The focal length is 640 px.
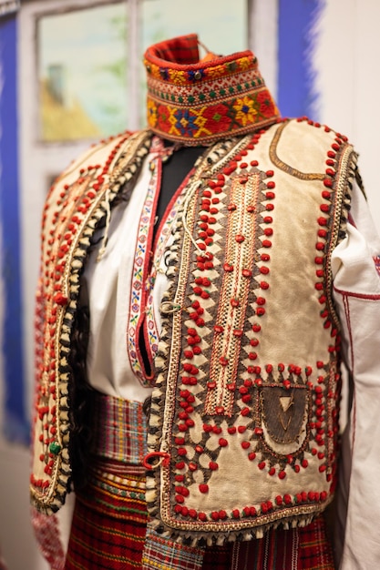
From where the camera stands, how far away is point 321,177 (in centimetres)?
111

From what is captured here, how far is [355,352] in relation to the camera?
1.10 metres

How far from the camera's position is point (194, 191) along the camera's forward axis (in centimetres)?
112

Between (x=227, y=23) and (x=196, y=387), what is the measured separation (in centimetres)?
103

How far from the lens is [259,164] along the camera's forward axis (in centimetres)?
113

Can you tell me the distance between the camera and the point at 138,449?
1.15 m

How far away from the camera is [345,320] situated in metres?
1.09

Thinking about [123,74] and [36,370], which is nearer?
[36,370]

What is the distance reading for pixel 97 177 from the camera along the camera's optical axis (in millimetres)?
1266

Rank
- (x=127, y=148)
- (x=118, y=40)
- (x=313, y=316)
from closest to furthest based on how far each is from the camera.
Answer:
(x=313, y=316) < (x=127, y=148) < (x=118, y=40)

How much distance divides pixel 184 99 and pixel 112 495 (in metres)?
0.75

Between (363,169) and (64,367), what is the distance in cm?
80

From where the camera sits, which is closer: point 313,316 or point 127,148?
point 313,316

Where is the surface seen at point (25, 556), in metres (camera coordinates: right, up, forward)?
(-0.55, -0.91, 2.14)

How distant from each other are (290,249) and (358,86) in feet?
1.91

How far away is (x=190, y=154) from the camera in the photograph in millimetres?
1240

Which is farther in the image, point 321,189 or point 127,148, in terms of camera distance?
point 127,148

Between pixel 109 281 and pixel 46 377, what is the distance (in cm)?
22

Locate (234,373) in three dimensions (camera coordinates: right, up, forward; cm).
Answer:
(7, -14, 102)

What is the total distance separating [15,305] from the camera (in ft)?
6.79

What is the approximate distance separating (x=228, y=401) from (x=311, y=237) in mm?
308

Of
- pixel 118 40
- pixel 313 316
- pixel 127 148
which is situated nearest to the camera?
pixel 313 316

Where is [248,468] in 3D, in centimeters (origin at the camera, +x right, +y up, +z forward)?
(9, -29, 101)
